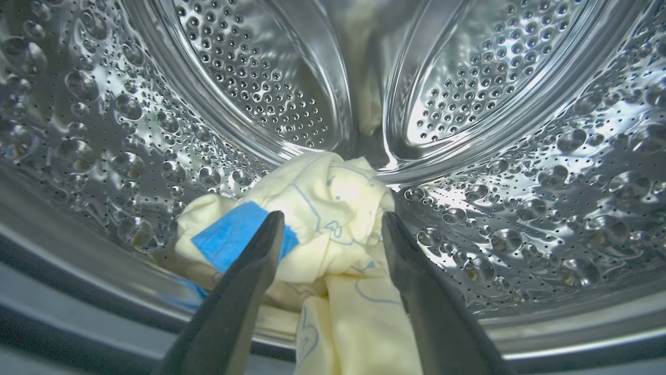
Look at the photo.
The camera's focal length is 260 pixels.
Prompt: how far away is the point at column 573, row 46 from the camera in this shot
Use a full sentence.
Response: From where the picture was taken, the point at column 573, row 46 is about 24.3 cm away.

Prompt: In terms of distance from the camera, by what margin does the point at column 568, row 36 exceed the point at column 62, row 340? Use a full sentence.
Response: Subtracting the depth of the point at column 62, row 340 from that of the point at column 568, row 36 gives 15.0 cm.

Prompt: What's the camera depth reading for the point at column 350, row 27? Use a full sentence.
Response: The range from the camera to the point at column 350, row 27 is 27.6 cm.

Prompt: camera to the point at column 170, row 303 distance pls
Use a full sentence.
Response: The point at column 170, row 303 is at a depth of 13.4 cm.

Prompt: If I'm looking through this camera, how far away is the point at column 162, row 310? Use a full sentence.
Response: From the lens, the point at column 162, row 310 is about 12.8 cm away.

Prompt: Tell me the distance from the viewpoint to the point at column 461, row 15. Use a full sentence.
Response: In this image, the depth of the point at column 461, row 15 is roughly 26.6 cm.

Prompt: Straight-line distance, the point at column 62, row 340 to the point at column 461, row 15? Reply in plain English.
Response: Straight-line distance, the point at column 62, row 340 to the point at column 461, row 15: 38.5 cm.

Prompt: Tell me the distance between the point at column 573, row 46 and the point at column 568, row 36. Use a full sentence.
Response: The direct distance between the point at column 573, row 46 and the point at column 568, row 36 works out to 1.2 cm.

